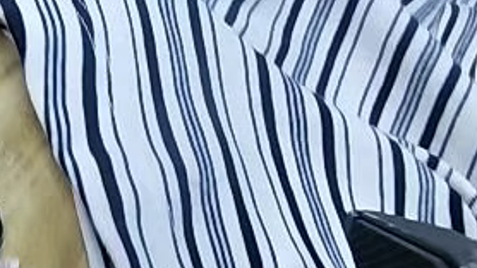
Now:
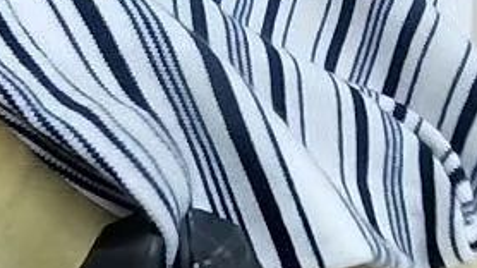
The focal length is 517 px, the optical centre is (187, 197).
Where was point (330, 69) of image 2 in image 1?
[373, 123]
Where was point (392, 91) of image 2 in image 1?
[427, 144]
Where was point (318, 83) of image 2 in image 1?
[362, 134]
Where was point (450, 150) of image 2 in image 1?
out of view
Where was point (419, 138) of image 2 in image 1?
[449, 185]
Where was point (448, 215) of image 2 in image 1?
out of view
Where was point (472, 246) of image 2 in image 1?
out of view
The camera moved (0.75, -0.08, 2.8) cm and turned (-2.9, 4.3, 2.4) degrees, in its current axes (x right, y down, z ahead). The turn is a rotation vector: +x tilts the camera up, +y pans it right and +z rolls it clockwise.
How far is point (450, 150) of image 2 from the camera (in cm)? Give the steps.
In image 1: out of view, so can't triangulate
Depth ≈ 16.1 cm
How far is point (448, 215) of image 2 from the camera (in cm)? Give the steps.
In image 1: out of view, so can't triangulate
Depth ≈ 14.7 cm
